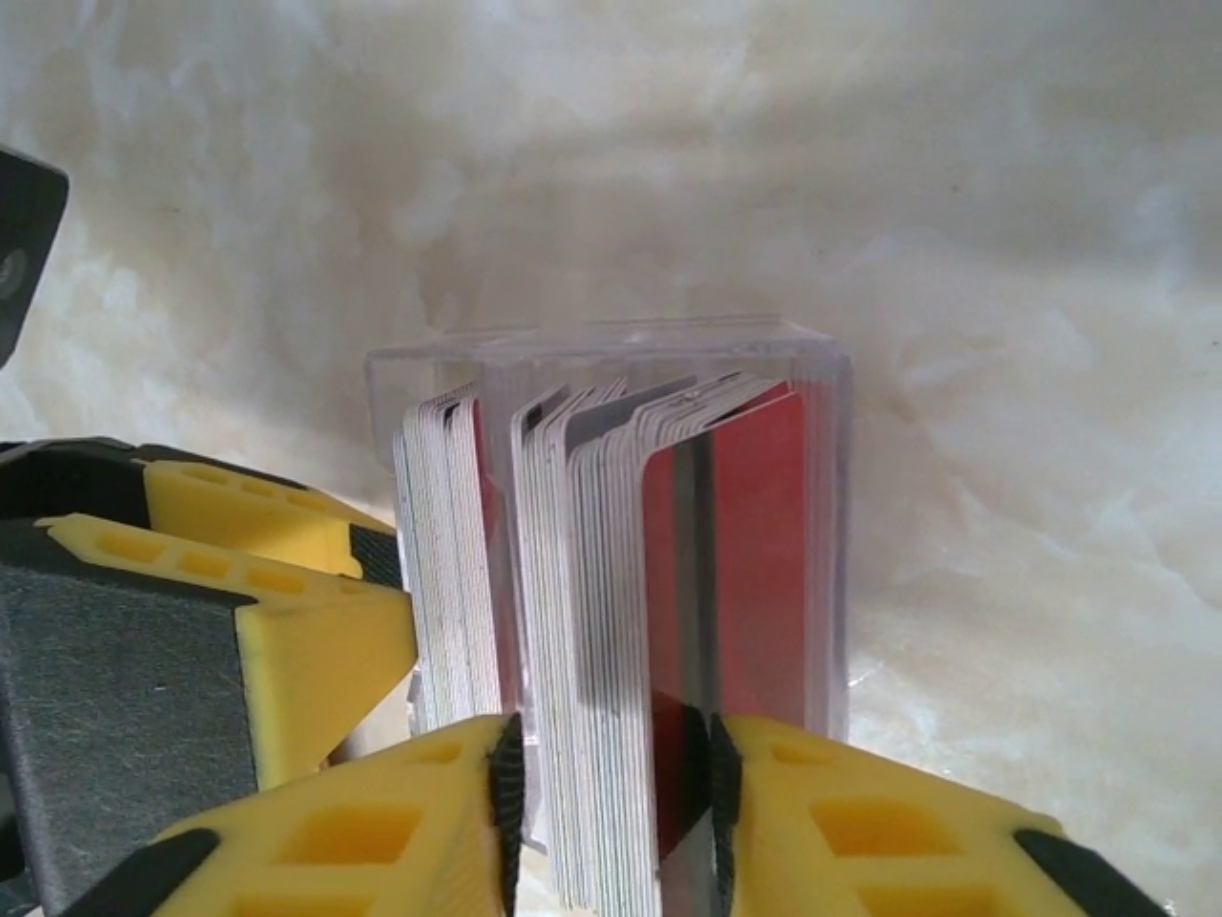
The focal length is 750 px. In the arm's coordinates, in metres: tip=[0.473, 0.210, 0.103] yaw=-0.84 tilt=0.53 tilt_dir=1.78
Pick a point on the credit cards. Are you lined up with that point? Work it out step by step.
Credit cards: at (573, 574)
Going straight down, the gripper lands at: (673, 685)
Offset right in the picture ~ -0.016 m
Offset up in the picture ~ 0.015 m
Picture right, in the arm's axes = (cos(yaw), sin(yaw)) = (cos(-0.84), sin(-0.84)) = (0.667, -0.745)
Picture up, in the arm's axes = (-sin(yaw), cos(yaw)) = (0.745, 0.667)
Move = offset right * picture right + offset up * picture up = -0.016 * (0.667, -0.745) + 0.015 * (0.745, 0.667) = (0.001, 0.022) m
Target = tip + move = (0.473, 0.210) + (0.001, 0.022) = (0.474, 0.232) m
Distance to move = sqrt(0.001**2 + 0.022**2) = 0.022 m
Lined up (within 0.02 m)? 0.022 >= 0.02, so no
